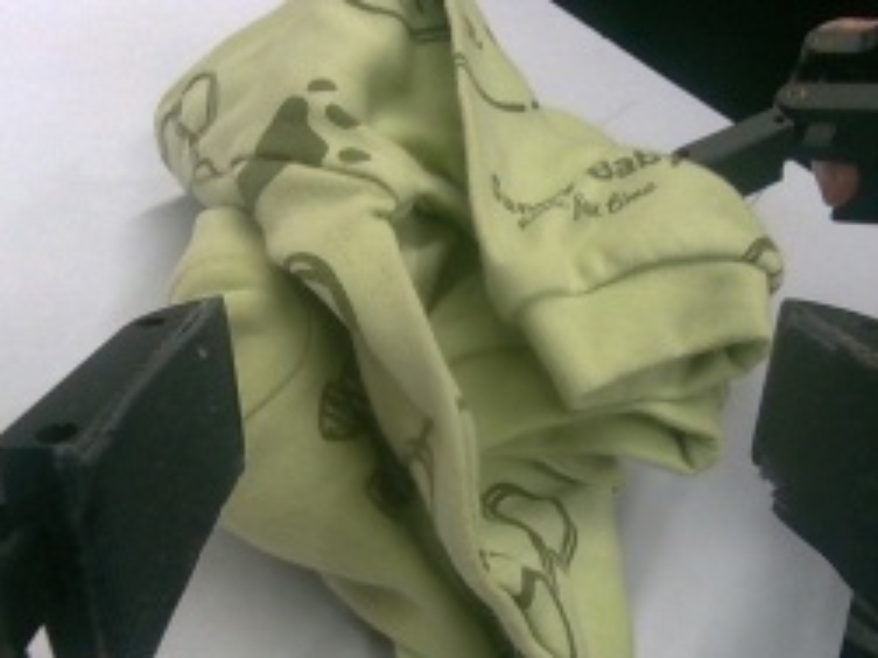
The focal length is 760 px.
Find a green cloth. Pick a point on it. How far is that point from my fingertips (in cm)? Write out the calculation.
Where the fingertips would meet: at (481, 386), depth: about 10.8 cm
Green cloth: at (491, 274), depth: about 15.2 cm
Forward = object depth - fingertip depth = 15.2 - 10.8 = 4.4 cm
Right of the fingertips: about 0.4 cm
Down from the fingertips: about -2.4 cm
Distance = sqrt(forward^2 + right^2 + down^2) = sqrt(4.4^2 + 0.4^2 + (-2.4)^2) = 5.0 cm
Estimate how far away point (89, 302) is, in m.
0.22
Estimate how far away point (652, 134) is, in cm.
43.2
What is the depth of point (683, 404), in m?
0.17
